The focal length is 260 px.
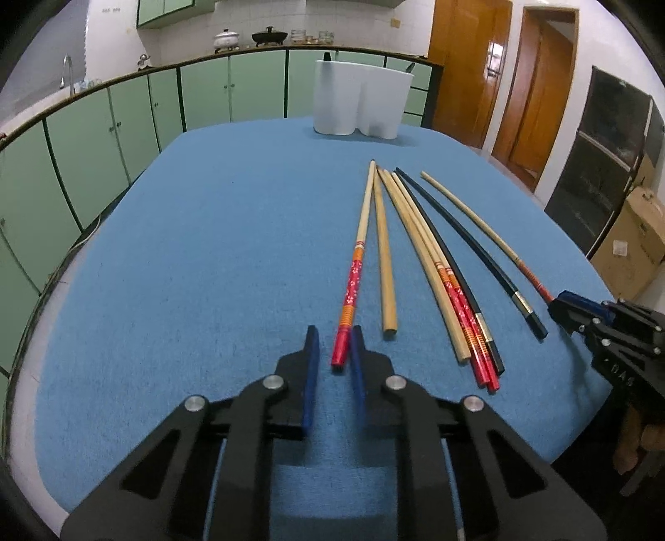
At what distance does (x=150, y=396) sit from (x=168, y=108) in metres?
2.259

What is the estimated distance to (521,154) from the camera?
7.226 feet

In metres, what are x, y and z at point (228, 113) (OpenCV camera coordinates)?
(-0.881, -1.330, 1.705)

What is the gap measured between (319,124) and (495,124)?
2.929 m

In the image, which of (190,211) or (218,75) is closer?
(190,211)

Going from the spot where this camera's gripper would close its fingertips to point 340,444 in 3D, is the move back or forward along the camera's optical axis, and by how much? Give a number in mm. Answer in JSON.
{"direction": "back", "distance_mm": 38}

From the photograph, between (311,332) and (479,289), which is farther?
(479,289)

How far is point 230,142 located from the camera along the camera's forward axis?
1.073 ft

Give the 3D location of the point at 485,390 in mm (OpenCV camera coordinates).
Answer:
(82, 64, 110)

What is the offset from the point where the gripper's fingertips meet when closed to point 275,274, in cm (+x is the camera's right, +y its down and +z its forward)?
(-3.6, -3.4, 2.6)

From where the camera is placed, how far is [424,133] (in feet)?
1.469

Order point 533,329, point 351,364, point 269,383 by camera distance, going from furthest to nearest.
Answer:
point 533,329
point 351,364
point 269,383

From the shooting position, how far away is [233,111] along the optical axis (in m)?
1.697

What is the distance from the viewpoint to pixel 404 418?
0.207ft

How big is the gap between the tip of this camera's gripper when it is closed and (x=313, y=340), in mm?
23

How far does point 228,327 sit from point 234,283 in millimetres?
32

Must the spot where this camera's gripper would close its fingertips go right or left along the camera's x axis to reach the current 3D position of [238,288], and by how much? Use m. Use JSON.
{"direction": "left", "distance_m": 0.057}

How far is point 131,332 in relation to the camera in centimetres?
11.6

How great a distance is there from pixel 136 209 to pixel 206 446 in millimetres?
252

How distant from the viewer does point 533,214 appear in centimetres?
26.7

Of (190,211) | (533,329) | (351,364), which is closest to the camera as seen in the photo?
(351,364)

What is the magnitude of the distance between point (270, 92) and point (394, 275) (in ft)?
6.893

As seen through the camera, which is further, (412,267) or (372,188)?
(372,188)

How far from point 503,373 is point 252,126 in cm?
48.9

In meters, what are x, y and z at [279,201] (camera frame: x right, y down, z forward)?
(-0.048, -0.063, 0.214)

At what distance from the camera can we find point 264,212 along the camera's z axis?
0.202 m

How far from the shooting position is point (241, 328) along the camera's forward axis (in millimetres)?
129
